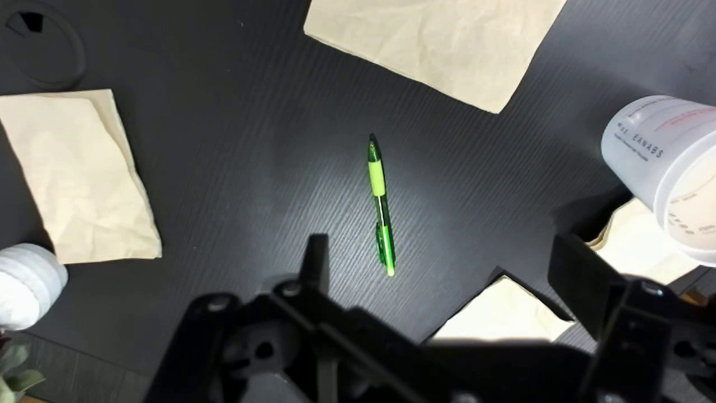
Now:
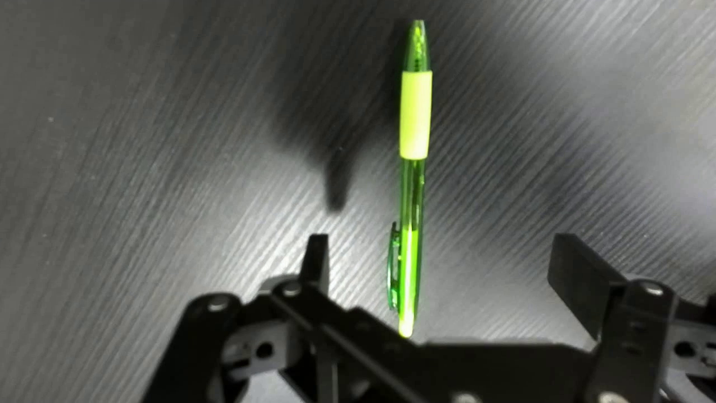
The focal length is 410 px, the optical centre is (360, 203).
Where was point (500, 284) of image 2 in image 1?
[434, 247]
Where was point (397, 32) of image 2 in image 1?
[364, 145]
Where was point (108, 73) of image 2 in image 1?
[246, 174]
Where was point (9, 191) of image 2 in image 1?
[205, 225]
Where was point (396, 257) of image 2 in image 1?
[380, 239]
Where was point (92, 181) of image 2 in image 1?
[240, 218]
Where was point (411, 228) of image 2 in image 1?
[384, 224]
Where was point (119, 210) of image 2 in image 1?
[252, 229]
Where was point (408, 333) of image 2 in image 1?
[392, 274]
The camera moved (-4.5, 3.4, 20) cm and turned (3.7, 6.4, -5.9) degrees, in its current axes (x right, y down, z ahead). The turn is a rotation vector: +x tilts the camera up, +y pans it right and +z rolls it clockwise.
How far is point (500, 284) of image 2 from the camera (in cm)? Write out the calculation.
Match in image 1: (434, 247)
Lens distortion: small
Corrected for the turn = (434, 247) rotated by (-3.7, -6.4, 5.9) degrees = (382, 278)
Disparity in x = 382 − 500 = -118 px
Pixels from centre = 382 − 360 = 22 px
Depth = (focal length × move right − pixels from centre × move ahead) / disparity = (410 × (-4.5) − 22 × 20) / (-118) = (-1845 − 440) / (-118) = -2285 / (-118) = 19.4 cm
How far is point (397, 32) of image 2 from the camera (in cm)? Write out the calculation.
Match in image 1: (364, 145)
Lens distortion: small
Corrected for the turn = (364, 145) rotated by (-3.7, -6.4, 5.9) degrees = (323, 170)
Disparity in y = 170 − 32 = 138 px
Pixels from centre = 170 − 203 = -33 px
Depth = (focal length × move down − pixels from centre × move ahead) / disparity = (410 × 3.4 − (-33) × 20) / 138 = (1394 − (-660)) / 138 = 2054 / 138 = 14.9 cm
